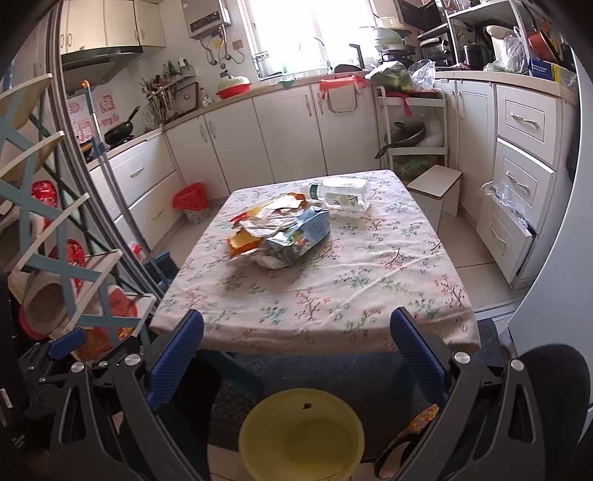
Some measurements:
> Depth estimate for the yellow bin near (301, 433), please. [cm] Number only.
43.7
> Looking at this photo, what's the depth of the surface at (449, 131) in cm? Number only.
89.4
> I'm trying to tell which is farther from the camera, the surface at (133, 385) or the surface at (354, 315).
surface at (354, 315)
